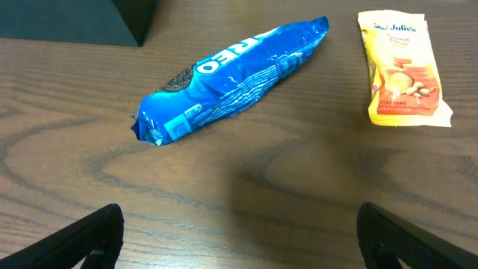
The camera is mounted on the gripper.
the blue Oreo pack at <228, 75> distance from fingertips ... 128mm.
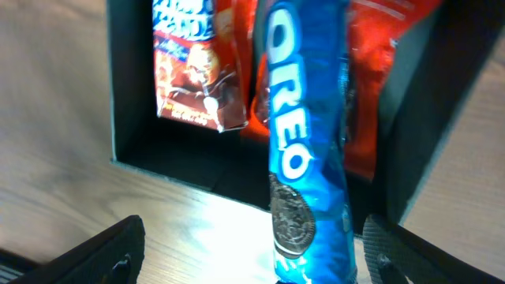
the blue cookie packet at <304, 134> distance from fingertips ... 50mm.
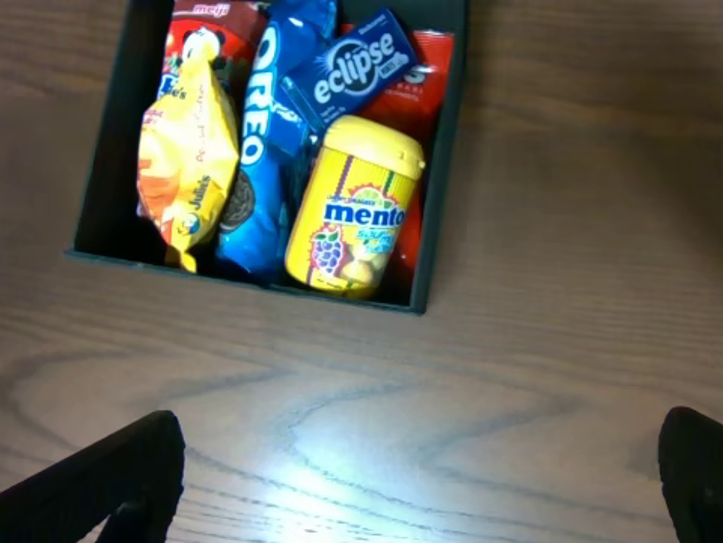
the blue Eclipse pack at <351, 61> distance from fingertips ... 278mm.
